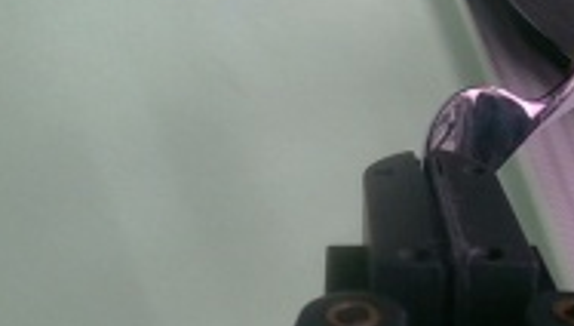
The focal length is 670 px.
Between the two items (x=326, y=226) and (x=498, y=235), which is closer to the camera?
(x=498, y=235)

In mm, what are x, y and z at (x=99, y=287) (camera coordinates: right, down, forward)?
(-46, 31, 171)

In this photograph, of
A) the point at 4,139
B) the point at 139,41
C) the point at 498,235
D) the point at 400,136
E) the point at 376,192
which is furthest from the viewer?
the point at 400,136

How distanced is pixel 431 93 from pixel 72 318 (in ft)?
0.44

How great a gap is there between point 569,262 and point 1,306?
7.28 inches

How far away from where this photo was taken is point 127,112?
18.7 centimetres

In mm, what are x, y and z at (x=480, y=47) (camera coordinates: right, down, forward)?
(69, -41, 231)

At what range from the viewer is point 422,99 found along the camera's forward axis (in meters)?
0.23

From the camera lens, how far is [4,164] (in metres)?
0.17

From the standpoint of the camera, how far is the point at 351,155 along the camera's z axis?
8.24 inches

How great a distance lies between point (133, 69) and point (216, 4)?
0.113 ft

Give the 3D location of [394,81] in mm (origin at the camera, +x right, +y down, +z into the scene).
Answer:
(37, -28, 224)

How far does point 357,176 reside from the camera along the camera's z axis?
20.8 cm

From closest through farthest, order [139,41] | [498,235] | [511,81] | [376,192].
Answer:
1. [498,235]
2. [376,192]
3. [139,41]
4. [511,81]

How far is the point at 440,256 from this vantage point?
8.5 centimetres

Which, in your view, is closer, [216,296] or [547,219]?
[216,296]

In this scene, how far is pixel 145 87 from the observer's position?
0.19 meters

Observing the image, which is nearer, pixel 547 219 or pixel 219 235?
pixel 219 235

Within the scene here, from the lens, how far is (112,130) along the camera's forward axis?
0.18 m

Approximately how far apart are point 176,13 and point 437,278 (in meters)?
0.14

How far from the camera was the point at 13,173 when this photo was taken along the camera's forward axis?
0.562 ft

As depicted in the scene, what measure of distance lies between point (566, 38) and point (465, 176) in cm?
17.1

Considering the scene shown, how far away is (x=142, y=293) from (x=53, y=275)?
0.071ft
